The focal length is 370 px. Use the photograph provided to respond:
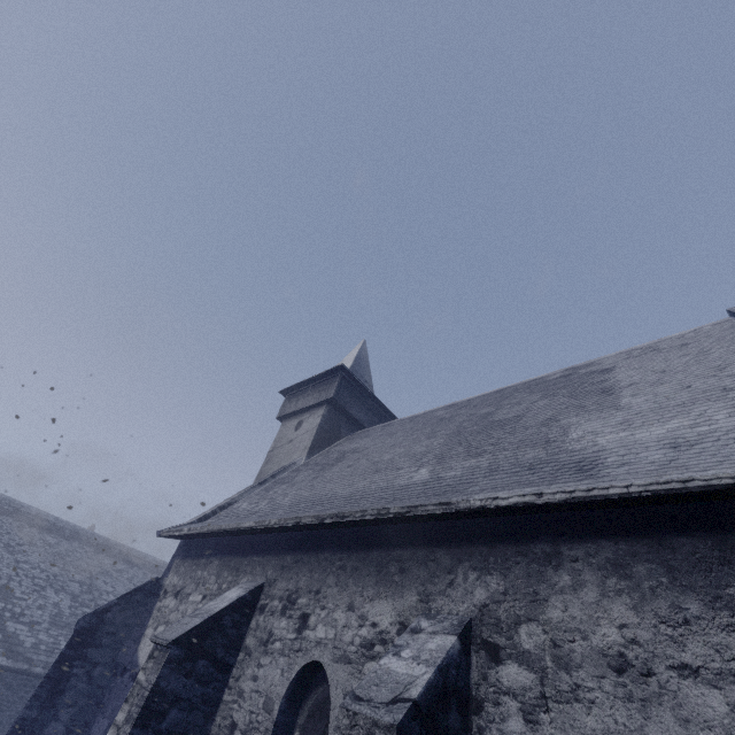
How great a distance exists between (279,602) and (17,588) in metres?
20.4

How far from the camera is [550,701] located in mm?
3328

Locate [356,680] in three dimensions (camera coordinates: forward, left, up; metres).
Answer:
(4.60, 0.14, -3.92)

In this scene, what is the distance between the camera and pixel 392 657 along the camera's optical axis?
3.87 metres

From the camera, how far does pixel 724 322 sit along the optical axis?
8.41m

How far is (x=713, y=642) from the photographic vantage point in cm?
293

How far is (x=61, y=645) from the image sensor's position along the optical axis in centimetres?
1717

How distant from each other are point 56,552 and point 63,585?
2.20 m

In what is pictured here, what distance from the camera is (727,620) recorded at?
9.68ft

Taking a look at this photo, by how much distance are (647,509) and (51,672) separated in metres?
11.9

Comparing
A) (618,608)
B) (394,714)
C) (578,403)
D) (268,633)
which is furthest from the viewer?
(578,403)

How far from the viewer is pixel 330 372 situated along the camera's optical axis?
16484 millimetres

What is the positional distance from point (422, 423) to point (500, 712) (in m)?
8.36

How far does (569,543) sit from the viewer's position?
13.2 ft

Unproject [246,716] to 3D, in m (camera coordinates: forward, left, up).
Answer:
(5.32, 1.75, -5.04)

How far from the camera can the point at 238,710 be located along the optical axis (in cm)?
547

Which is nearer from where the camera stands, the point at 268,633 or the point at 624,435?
the point at 624,435

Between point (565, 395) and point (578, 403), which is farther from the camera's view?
point (565, 395)

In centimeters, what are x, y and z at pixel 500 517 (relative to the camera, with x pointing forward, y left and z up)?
(473, -171, -193)

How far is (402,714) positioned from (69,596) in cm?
2468

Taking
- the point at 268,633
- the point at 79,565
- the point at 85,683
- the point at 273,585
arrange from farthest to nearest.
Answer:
the point at 79,565
the point at 85,683
the point at 273,585
the point at 268,633

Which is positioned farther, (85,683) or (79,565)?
(79,565)

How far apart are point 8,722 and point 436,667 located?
2208 centimetres
